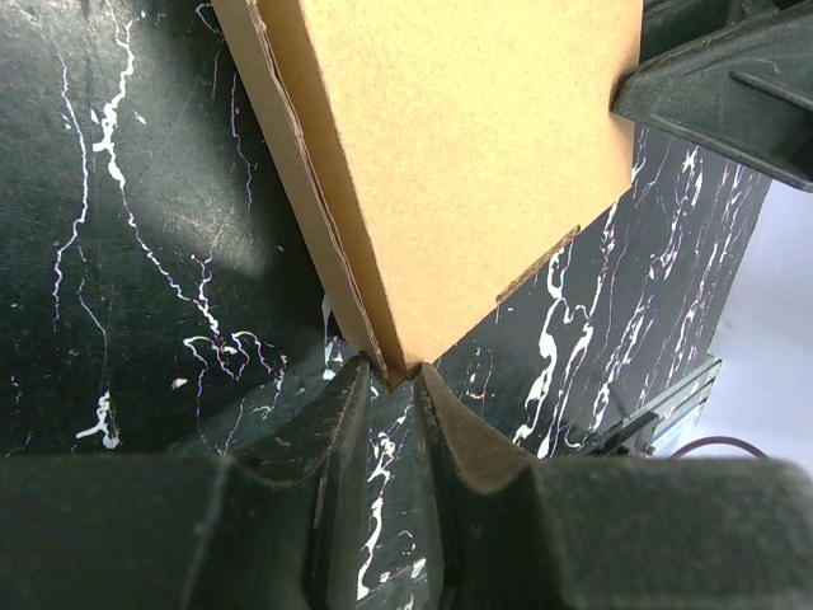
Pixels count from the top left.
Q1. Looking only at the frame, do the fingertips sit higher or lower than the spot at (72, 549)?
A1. higher

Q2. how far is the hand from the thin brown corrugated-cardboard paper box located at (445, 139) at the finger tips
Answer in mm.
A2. 68 mm

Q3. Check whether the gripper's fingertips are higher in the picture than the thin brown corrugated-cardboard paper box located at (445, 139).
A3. no

